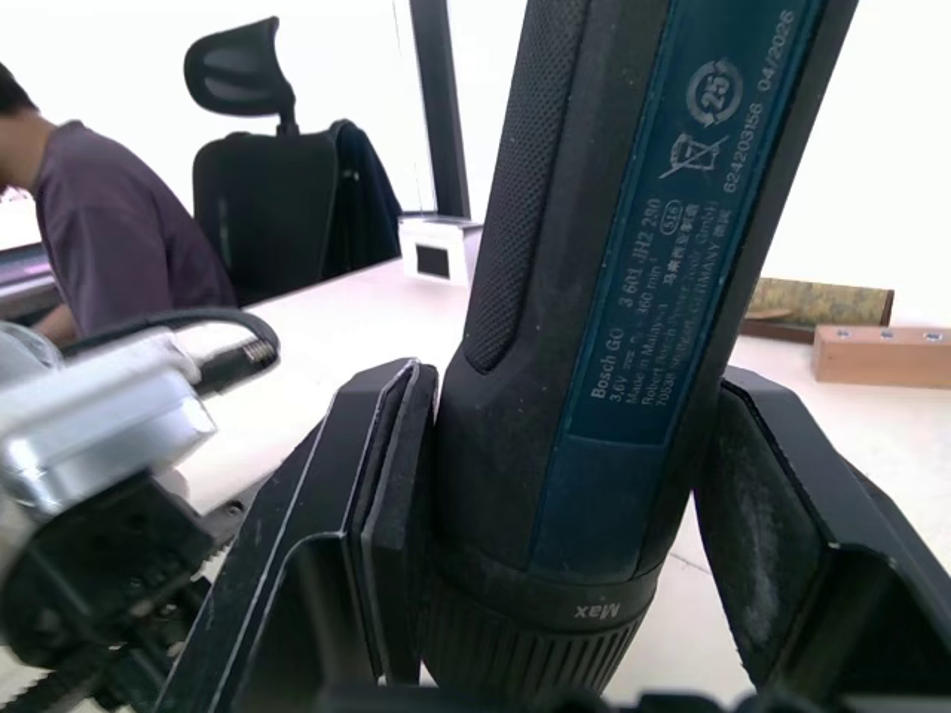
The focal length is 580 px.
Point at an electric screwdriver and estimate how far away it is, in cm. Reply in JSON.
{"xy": [661, 115], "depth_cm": 5.7}
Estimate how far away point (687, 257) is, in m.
0.062
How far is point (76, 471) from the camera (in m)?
0.099
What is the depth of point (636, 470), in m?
0.071
